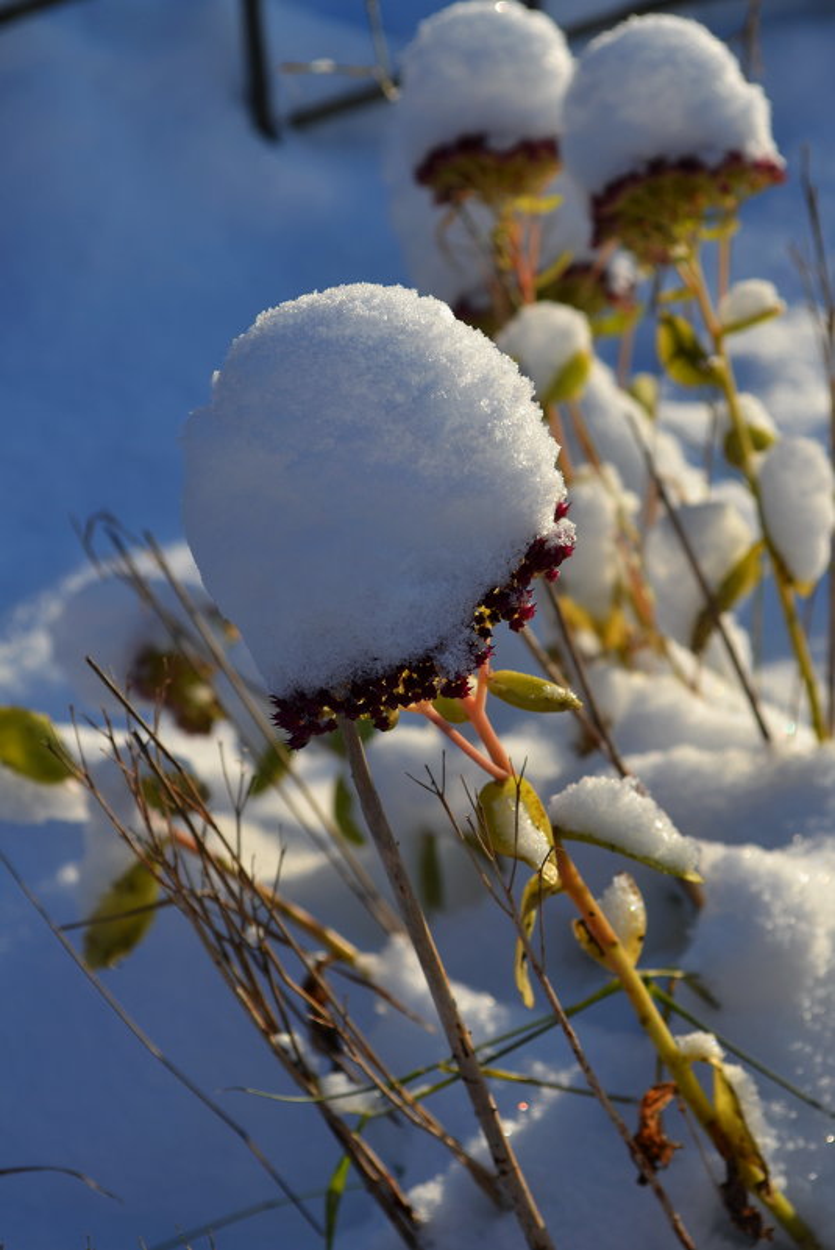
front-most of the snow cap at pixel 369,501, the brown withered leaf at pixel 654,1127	snow cap
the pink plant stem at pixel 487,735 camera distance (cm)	47
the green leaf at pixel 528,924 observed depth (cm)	49
